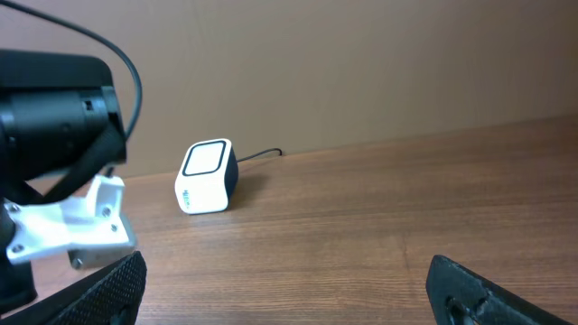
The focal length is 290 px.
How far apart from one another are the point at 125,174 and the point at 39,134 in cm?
65.1

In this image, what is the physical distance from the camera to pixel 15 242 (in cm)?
15.8

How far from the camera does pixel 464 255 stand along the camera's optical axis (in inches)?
12.28

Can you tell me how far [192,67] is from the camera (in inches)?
23.06

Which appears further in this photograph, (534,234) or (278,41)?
(278,41)

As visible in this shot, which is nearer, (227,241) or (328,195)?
(227,241)

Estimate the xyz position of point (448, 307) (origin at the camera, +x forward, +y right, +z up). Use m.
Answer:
(0.082, 0.046, -0.041)

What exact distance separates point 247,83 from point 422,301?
1.553 feet

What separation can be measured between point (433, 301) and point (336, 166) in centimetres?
47.0

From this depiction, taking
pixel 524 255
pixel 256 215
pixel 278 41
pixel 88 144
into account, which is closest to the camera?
pixel 88 144

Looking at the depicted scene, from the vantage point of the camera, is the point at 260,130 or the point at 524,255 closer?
the point at 524,255

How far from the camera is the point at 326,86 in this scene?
1.883ft

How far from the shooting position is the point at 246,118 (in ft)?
2.050

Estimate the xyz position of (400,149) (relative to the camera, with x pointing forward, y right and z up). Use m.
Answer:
(0.562, 0.220, 0.023)

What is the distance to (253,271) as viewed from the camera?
0.358m

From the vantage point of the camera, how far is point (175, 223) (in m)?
0.493

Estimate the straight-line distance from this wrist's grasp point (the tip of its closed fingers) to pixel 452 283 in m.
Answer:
0.048

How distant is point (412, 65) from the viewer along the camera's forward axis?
1.763ft

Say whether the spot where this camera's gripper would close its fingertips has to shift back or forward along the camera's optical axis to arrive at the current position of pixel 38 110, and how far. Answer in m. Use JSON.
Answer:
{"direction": "forward", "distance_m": 0.047}

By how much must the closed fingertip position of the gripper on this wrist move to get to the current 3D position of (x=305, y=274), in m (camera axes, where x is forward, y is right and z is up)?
(0.240, 0.022, -0.095)

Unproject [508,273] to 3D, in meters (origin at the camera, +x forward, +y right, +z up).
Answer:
(0.283, 0.216, -0.109)

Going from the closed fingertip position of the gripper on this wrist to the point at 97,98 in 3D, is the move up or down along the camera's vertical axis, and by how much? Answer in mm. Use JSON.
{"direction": "up", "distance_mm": 69}

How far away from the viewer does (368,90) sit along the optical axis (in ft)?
1.865

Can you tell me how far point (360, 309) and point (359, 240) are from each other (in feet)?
0.321

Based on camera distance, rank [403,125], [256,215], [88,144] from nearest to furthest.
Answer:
[88,144]
[256,215]
[403,125]

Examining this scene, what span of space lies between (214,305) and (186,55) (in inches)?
18.24
